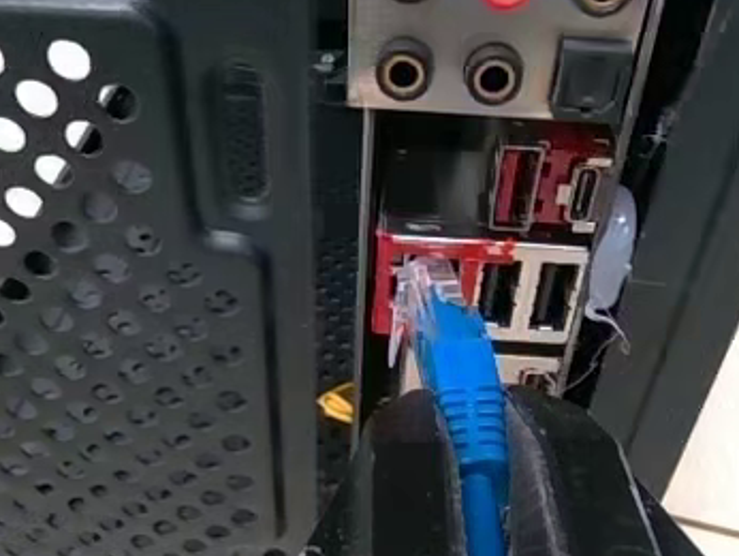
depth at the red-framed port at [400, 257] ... 0.126 metres
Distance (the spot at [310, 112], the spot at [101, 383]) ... 0.060 metres
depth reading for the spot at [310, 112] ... 0.111 metres
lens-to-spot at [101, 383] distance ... 0.139 metres
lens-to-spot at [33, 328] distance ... 0.132 metres
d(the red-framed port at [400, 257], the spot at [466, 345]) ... 0.024 metres
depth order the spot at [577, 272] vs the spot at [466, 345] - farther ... The spot at [577, 272]
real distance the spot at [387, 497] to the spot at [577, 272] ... 0.069 metres
